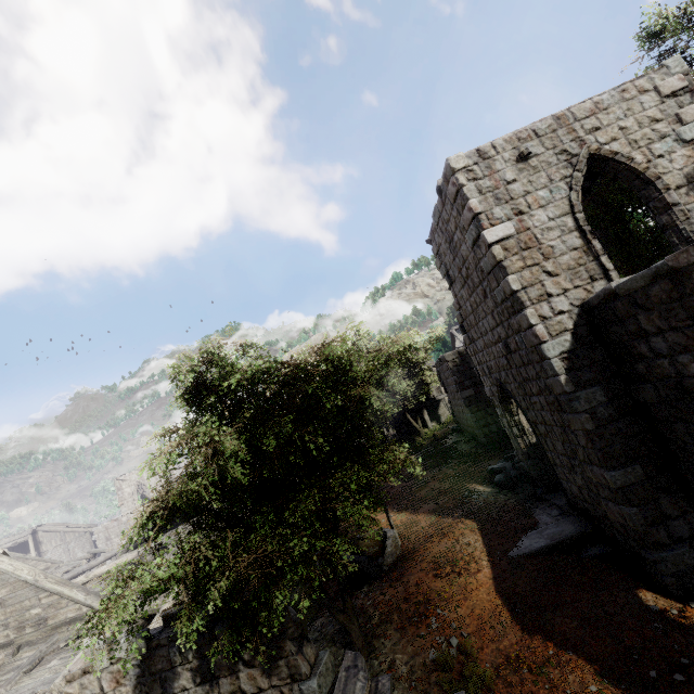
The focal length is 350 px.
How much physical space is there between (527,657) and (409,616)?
101 inches

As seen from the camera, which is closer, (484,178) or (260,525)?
(260,525)

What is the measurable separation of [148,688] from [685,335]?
37.5ft

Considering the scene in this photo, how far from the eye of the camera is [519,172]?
8.37 metres

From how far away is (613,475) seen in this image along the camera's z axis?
707 centimetres

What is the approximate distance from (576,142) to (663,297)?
4905mm

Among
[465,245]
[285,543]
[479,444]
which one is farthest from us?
[479,444]

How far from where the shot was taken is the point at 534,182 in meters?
8.29

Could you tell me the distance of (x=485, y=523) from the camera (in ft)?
35.2

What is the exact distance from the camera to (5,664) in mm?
11102

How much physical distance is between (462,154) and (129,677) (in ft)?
43.6

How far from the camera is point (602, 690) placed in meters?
5.63

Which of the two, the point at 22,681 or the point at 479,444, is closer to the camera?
the point at 22,681

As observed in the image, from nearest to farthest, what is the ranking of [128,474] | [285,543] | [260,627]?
[285,543] → [260,627] → [128,474]

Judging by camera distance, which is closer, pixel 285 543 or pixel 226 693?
pixel 285 543

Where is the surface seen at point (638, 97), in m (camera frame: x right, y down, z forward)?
(6.97, -5.99, 8.31)

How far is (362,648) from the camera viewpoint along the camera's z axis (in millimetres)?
7672

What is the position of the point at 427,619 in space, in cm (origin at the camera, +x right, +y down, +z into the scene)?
(188, 636, 809)

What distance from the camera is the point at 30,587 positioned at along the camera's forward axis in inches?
464

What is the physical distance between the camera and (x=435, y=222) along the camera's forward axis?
36.7 ft

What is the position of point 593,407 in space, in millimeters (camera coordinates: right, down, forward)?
(5240, 1278, 7371)

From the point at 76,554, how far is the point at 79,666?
171 feet

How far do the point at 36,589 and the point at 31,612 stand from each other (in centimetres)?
75
